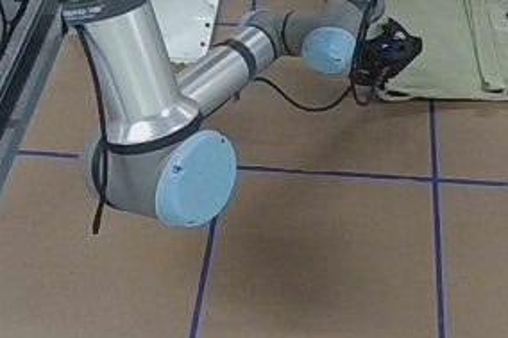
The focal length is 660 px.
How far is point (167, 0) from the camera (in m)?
1.383
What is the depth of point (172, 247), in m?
1.151
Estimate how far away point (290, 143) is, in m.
1.283
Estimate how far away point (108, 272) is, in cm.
111.9
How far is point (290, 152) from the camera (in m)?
1.269
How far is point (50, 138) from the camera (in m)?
1.284
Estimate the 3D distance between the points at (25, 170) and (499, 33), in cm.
102.6
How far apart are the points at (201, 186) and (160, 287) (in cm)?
40.2
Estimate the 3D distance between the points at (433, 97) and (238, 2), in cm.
51.3
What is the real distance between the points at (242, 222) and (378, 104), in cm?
38.4
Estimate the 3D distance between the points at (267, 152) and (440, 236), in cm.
36.4
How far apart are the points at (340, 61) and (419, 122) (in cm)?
34.7
